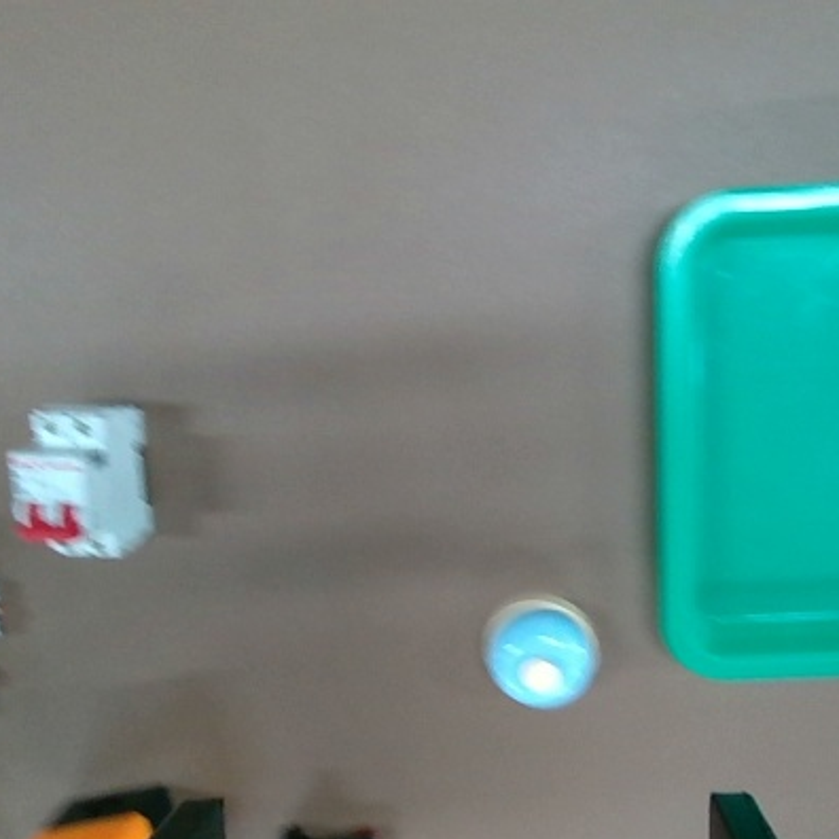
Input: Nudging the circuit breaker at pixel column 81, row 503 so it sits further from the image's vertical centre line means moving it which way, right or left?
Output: Left
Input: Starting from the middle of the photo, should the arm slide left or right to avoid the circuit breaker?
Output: Right
